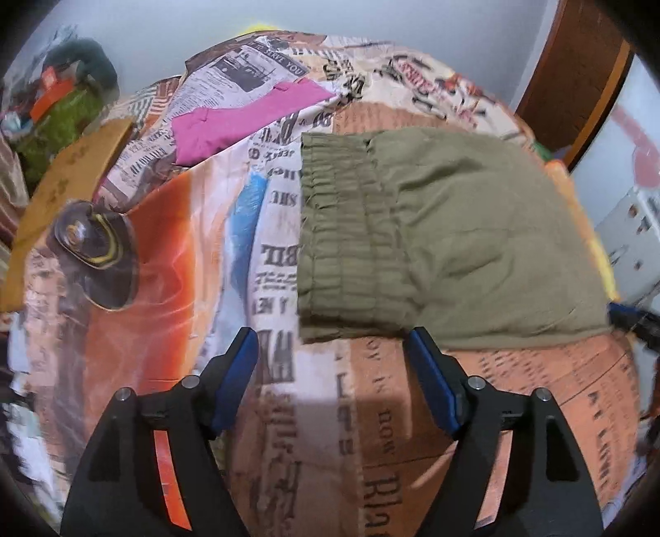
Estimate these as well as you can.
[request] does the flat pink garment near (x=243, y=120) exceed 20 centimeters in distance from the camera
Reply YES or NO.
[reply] YES
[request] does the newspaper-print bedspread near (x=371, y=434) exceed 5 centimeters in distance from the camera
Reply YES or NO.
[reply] YES
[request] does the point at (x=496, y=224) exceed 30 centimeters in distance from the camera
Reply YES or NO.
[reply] NO
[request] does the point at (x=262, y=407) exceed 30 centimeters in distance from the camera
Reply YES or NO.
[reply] NO
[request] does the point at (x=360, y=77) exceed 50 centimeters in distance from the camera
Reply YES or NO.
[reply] NO
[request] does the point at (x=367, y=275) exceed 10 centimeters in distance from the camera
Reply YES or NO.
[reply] YES
